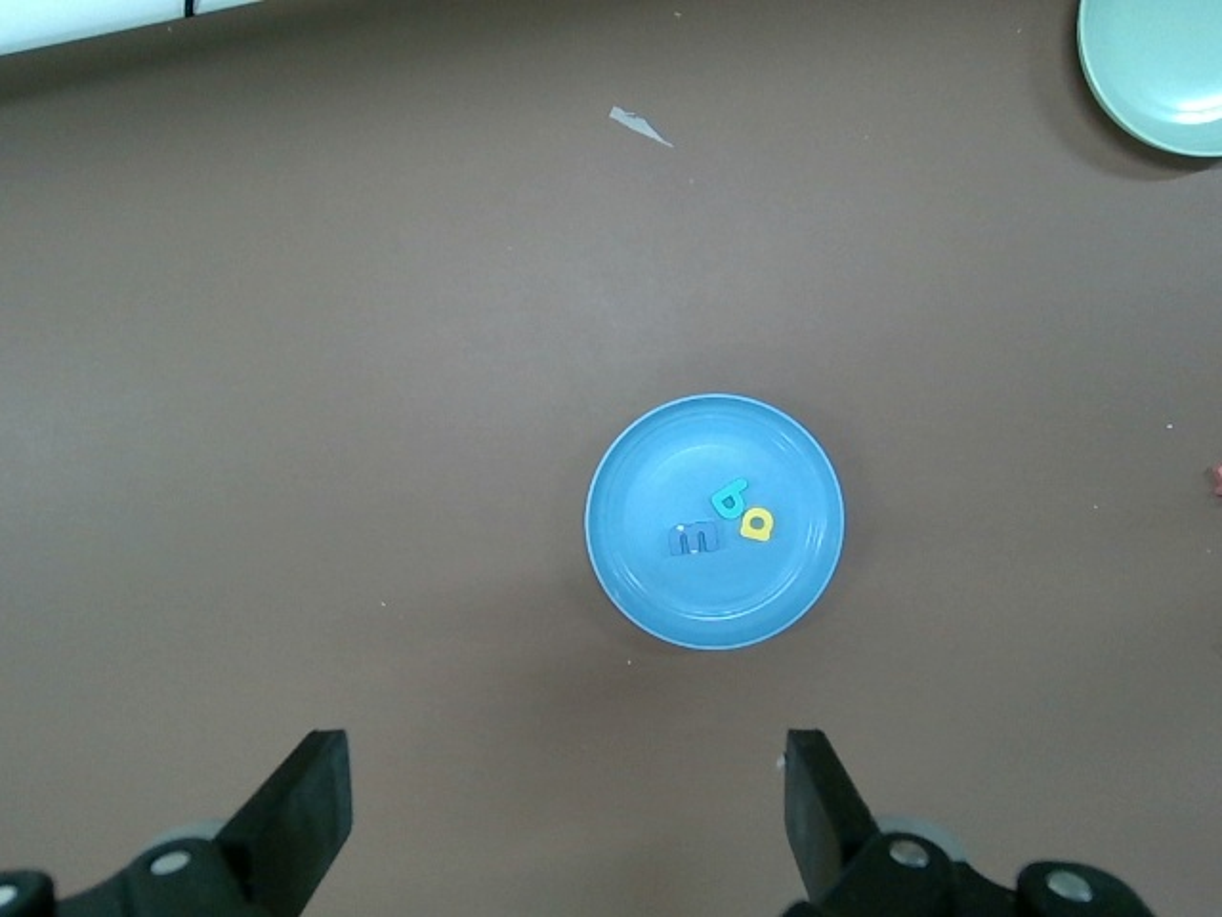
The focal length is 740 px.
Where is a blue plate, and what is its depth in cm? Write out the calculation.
Location: (715, 507)
Edges: (587, 521), (842, 521)
Apparent size = 842 - 587 = 255 px
Real size: about 19.5 cm
Depth = focal length * real size / apparent size = 740 * 19.5 / 255 = 56.6 cm
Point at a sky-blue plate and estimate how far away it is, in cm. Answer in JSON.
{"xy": [1152, 52], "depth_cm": 54.7}
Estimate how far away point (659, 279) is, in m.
0.576
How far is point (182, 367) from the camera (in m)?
0.590
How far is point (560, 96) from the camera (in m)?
0.567
